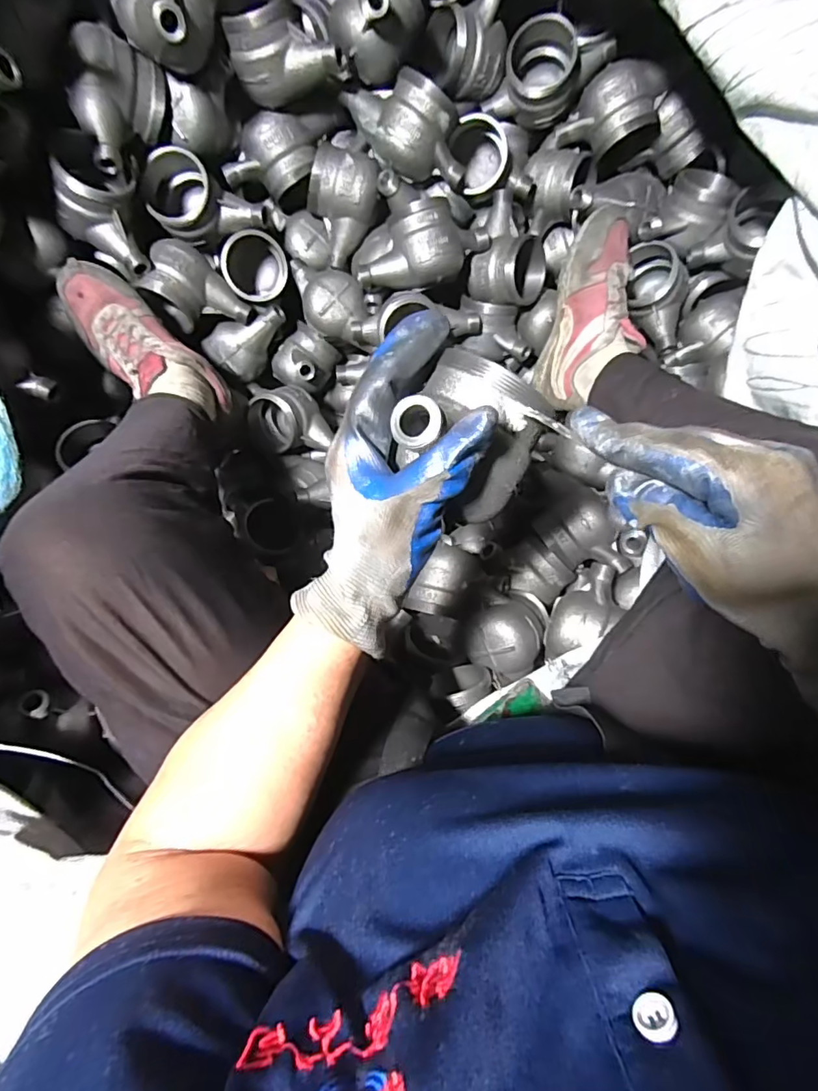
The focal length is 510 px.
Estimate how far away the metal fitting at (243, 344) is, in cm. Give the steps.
Opposite edges: (278, 306), (221, 370)
True size ≈ 11.5 cm
Size in the image = √((278 - 221)² + (370 - 306)²) = 86 px
Depth = focal length × true size / size in the image = 510 × 11.5 / 86 = 68.2 cm
